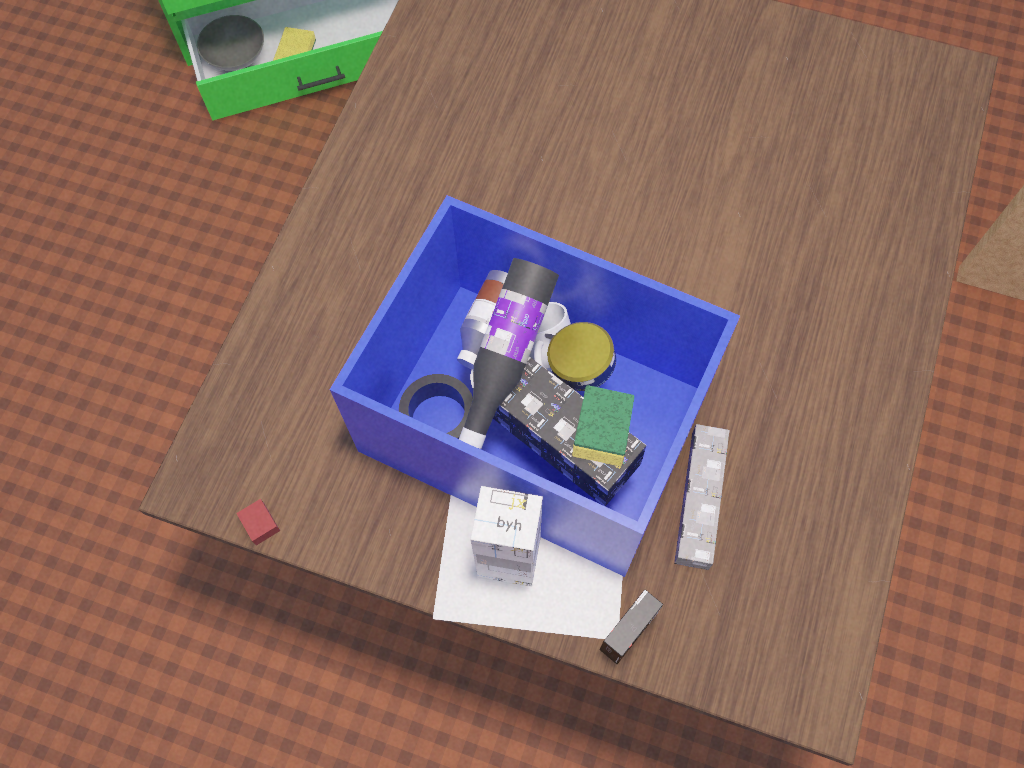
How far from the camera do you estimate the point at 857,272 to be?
58.49 inches

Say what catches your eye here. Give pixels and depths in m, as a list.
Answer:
- can (582, 355): 1.258 m
- bottle (507, 343): 1.196 m

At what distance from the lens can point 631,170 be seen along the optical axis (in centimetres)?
156.1

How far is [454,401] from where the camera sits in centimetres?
140.9

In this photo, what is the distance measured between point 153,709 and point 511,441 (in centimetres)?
94.2

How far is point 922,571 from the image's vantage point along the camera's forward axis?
1.912 meters

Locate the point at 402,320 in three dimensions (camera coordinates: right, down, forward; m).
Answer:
(-0.141, -0.082, 1.293)

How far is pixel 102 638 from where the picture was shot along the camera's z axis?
6.170ft

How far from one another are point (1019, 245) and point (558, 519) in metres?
1.293

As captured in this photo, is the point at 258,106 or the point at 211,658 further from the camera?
the point at 258,106

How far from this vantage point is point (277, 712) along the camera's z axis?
5.987 ft

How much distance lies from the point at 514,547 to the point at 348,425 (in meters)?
0.295

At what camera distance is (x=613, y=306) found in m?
1.317

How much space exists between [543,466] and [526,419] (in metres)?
0.156

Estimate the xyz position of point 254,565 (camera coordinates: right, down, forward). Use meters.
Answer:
(-0.496, 0.349, 1.932)

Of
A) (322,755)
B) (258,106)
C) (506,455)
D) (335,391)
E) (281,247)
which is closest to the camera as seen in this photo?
(335,391)

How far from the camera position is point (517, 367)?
1206 millimetres

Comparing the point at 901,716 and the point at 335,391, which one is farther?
the point at 901,716
